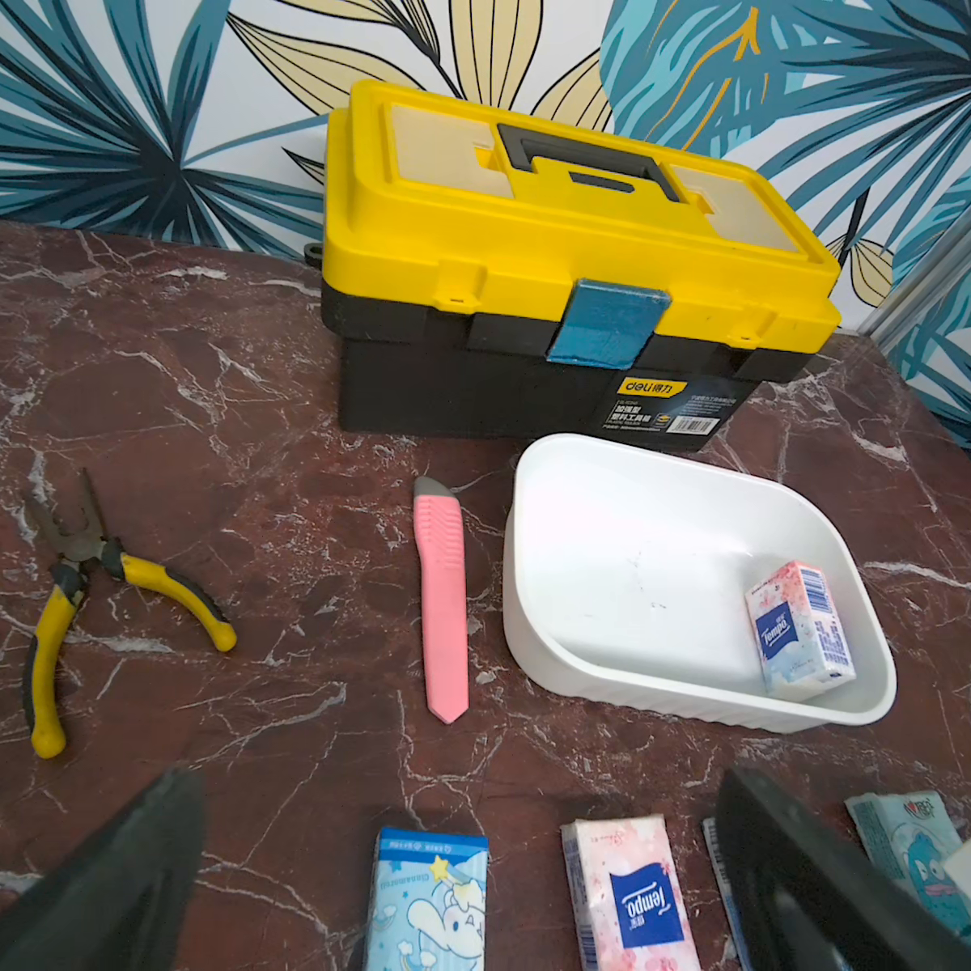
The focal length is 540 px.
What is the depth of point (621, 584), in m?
0.396
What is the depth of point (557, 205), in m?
0.326
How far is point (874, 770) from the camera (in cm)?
36.5
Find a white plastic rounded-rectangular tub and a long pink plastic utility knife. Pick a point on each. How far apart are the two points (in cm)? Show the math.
White plastic rounded-rectangular tub: pixel (649, 539), depth ≈ 42.6 cm
Long pink plastic utility knife: pixel (439, 598), depth ≈ 34.8 cm
Difference across the image ≈ 16.4 cm
Depth difference = 42.6 − 34.8 = 7.8 cm
Straight-line distance = √(difference across the image² + depth difference²) = √(16.4² + 7.8²) = 18.2 cm
